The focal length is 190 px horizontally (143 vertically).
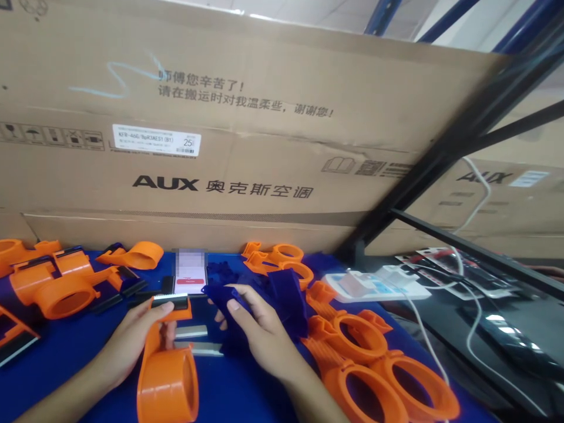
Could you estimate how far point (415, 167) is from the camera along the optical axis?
21.12 inches

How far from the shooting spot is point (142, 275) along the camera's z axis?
0.355 meters

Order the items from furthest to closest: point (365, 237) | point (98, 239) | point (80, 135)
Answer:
point (365, 237) → point (98, 239) → point (80, 135)

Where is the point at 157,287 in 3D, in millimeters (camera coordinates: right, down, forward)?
(-256, 223, 346)

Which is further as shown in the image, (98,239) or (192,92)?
(98,239)

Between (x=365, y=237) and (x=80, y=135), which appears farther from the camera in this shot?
(x=365, y=237)

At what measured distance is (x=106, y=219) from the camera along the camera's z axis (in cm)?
31.7

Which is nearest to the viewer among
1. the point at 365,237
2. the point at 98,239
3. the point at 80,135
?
the point at 80,135

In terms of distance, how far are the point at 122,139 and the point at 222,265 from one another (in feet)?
1.405

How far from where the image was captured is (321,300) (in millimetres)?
477

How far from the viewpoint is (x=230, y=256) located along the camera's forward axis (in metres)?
0.507

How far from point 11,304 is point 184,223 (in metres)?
0.437

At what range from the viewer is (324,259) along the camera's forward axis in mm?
676

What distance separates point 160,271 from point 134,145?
37.0 centimetres

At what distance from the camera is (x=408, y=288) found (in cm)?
60.4

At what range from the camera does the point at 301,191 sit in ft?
1.538

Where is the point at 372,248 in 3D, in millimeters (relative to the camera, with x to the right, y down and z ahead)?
(253, 148, 736)

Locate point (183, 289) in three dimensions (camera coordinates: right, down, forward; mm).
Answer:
(-200, 223, 362)

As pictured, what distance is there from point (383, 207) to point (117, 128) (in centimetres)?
61.3

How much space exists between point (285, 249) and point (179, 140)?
1.509 ft

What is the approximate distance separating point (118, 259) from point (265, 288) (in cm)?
34.8

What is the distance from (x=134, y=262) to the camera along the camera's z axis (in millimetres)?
346
